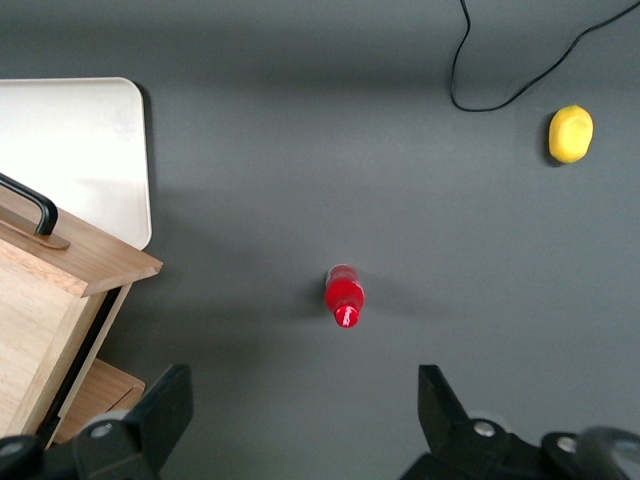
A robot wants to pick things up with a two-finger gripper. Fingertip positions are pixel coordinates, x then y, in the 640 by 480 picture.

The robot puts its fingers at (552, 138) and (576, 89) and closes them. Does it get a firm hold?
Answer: No

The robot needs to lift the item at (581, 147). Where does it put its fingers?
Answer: [[564, 105], [564, 165]]

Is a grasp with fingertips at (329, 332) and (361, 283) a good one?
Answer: Yes

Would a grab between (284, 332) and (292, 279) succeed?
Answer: No

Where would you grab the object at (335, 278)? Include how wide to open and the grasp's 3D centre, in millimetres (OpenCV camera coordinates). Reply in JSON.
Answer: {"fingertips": [[314, 298], [379, 313]], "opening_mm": 79, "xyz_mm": [26, 79, 462]}

